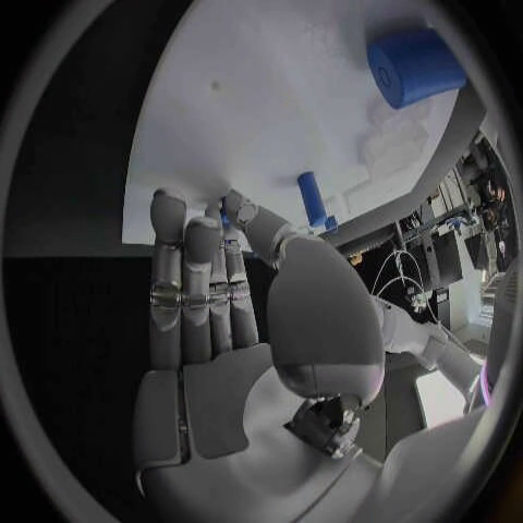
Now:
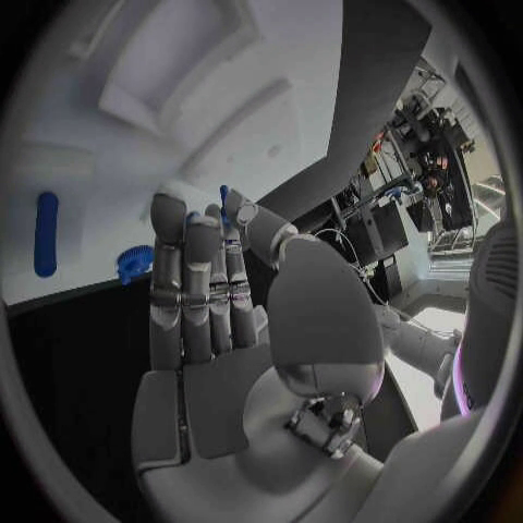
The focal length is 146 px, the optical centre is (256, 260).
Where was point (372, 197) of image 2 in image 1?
[433, 224]
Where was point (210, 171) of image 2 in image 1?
[358, 195]
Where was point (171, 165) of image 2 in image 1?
[347, 186]
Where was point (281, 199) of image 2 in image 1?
[369, 217]
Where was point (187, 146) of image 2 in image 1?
[360, 180]
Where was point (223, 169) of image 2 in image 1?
[363, 195]
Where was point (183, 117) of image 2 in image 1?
[369, 168]
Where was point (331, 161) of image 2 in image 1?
[410, 195]
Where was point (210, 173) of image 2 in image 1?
[357, 196]
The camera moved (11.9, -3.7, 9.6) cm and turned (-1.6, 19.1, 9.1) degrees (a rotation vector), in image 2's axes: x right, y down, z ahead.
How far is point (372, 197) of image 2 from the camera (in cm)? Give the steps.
Match in image 1: (433, 224)
Lens distortion: too large to triangulate
Depth ~ 80.0 cm
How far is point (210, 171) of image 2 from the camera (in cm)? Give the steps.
Match in image 1: (358, 195)
Lens distortion: too large to triangulate
Depth ~ 12.8 cm
